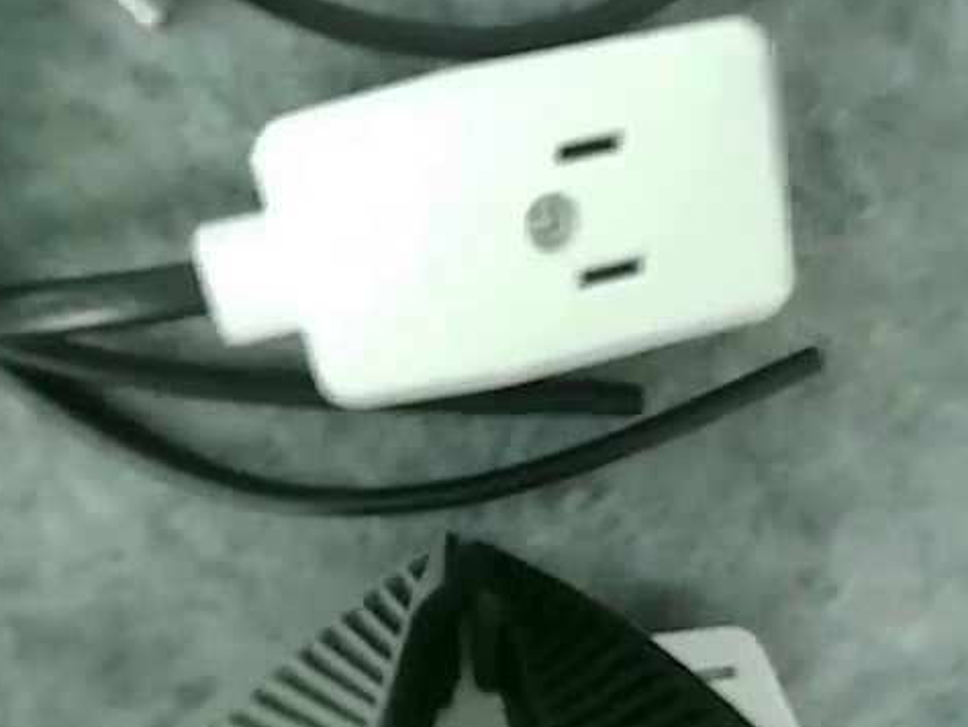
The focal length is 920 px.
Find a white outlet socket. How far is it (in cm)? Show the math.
Position in the image: (519, 211)
Edge pixels: (201, 282), (784, 168)
Apparent size = √((784 − 201)² + (282 − 168)²) = 594 px
True size ≈ 5.7 cm
Depth = focal length × true size / apparent size = 920 × 5.7 / 594 = 8.8 cm
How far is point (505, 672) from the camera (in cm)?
11.0
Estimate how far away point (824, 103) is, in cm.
11.0
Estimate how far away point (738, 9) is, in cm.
10.6
